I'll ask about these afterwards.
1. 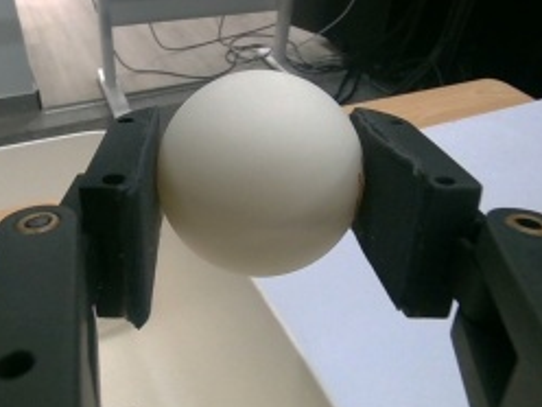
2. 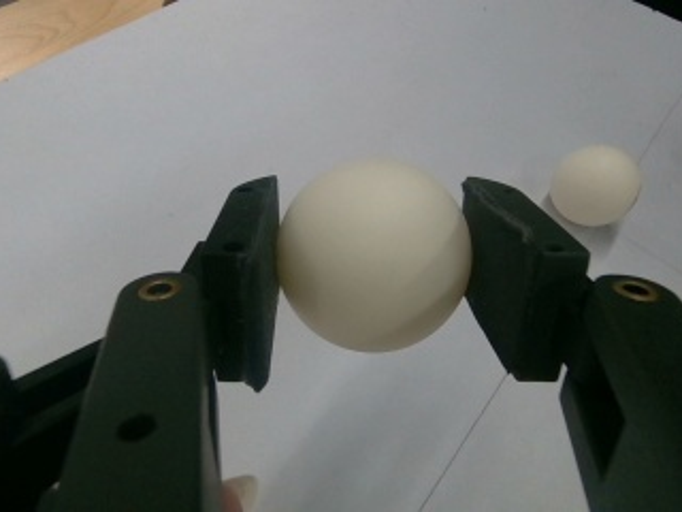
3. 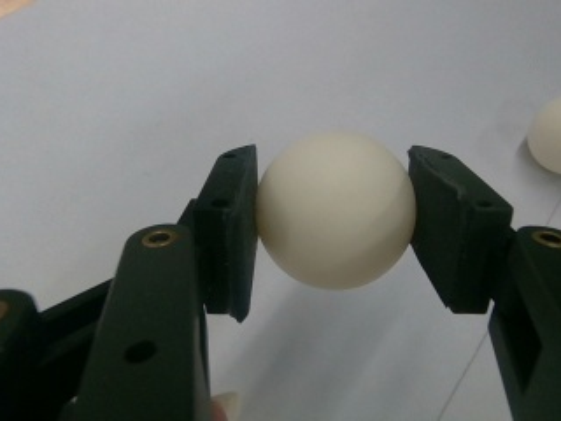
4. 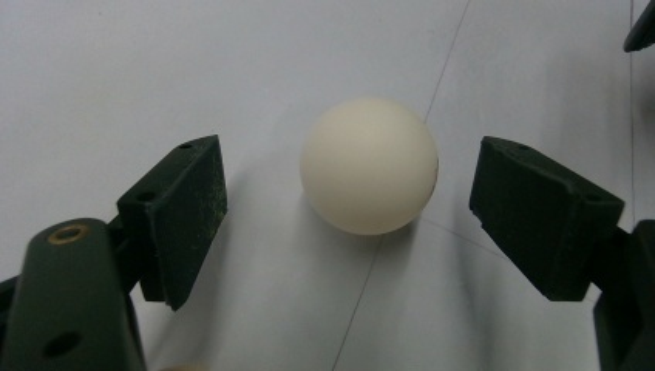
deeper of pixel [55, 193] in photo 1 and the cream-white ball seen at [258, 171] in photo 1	pixel [55, 193] in photo 1
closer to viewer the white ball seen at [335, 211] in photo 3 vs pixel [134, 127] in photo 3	the white ball seen at [335, 211] in photo 3
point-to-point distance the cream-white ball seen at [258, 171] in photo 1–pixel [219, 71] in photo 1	228.3cm
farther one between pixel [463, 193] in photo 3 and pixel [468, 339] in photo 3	pixel [468, 339] in photo 3
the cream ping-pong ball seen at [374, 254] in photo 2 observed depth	9.6cm
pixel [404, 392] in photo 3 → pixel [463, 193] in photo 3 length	9.4cm
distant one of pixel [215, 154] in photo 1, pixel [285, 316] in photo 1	pixel [285, 316] in photo 1
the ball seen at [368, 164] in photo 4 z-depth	8.1cm
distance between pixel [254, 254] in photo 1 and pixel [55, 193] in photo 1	18.7cm
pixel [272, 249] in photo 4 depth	10.3cm
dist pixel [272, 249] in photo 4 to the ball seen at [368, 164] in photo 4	4.3cm
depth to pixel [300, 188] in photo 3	9.8cm
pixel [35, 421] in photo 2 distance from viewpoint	6.6cm
